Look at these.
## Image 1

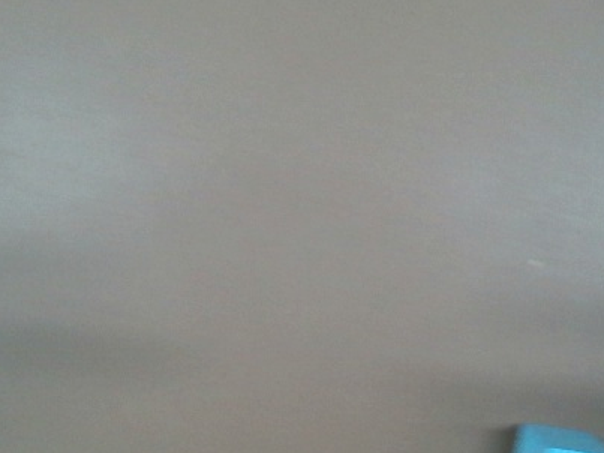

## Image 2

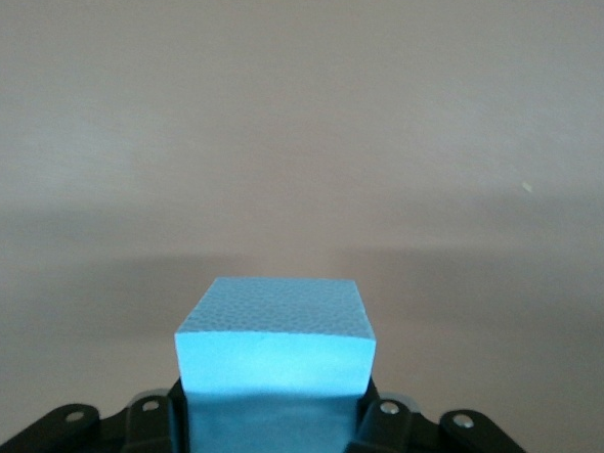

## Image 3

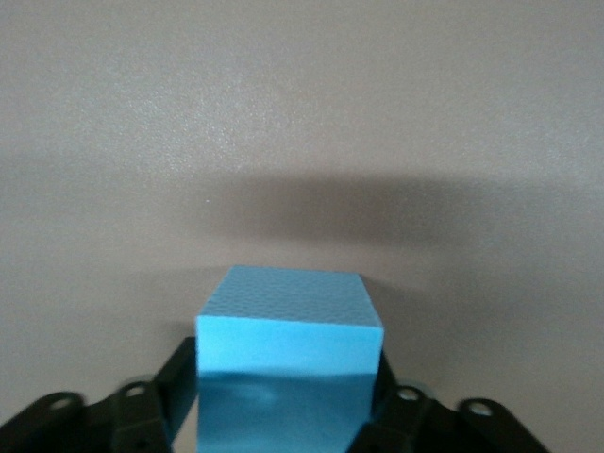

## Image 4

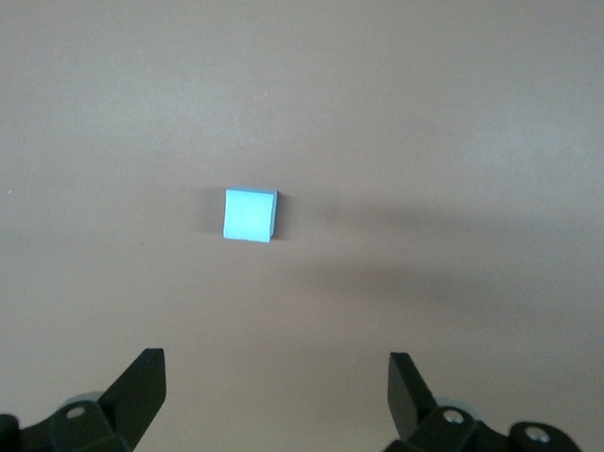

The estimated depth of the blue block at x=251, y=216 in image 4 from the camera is 0.469 metres.
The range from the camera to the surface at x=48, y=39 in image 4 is 0.498 metres.
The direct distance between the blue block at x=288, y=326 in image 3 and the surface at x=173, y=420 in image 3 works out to 0.054 metres.
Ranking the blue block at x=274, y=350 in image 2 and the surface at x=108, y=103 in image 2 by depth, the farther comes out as the surface at x=108, y=103 in image 2.
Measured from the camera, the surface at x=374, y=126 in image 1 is 0.496 metres away.
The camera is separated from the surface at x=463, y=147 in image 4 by 0.512 metres.
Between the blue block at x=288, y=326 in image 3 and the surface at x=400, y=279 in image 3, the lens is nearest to the blue block at x=288, y=326 in image 3.
